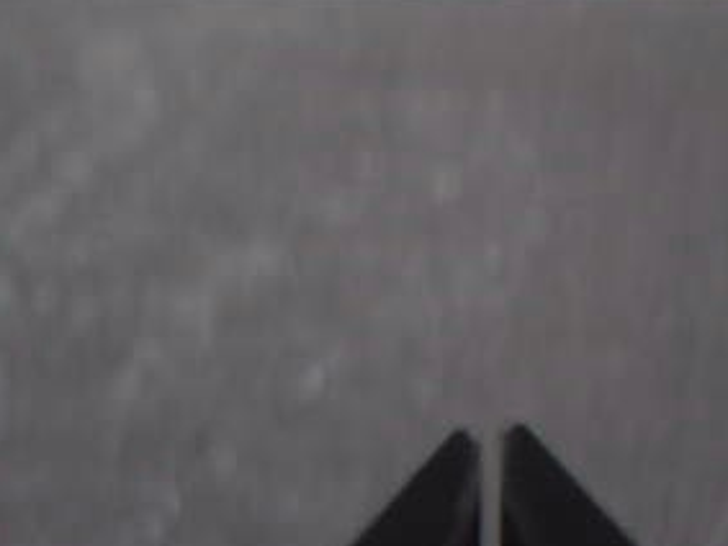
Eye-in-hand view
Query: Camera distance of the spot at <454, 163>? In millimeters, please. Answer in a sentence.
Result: From the viewpoint of this photo, the spot at <454, 163> is 492 mm away.
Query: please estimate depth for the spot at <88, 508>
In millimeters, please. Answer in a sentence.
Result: The spot at <88, 508> appears at a camera distance of 329 mm.
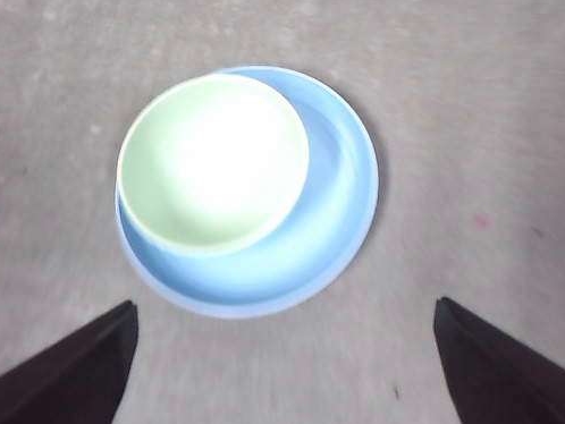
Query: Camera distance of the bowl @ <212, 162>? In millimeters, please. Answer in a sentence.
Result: From the viewpoint of this photo, the bowl @ <212, 162> is 423 mm away.
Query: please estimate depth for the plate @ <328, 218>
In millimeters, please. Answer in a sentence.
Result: The plate @ <328, 218> appears at a camera distance of 389 mm.
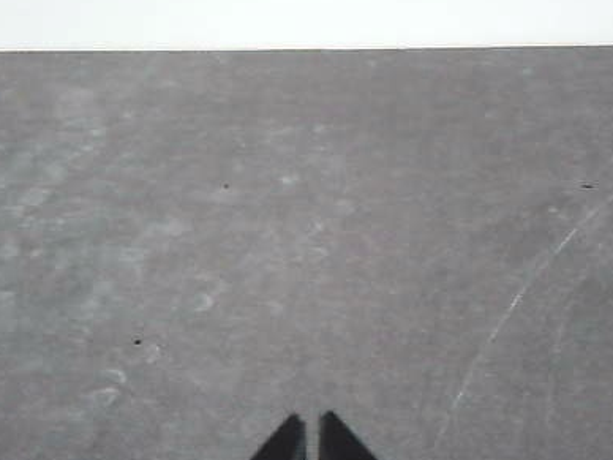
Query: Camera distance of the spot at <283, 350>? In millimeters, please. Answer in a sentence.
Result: From the viewpoint of this photo, the spot at <283, 350> is 320 mm away.
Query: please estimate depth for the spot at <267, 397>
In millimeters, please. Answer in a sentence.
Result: The spot at <267, 397> appears at a camera distance of 294 mm.
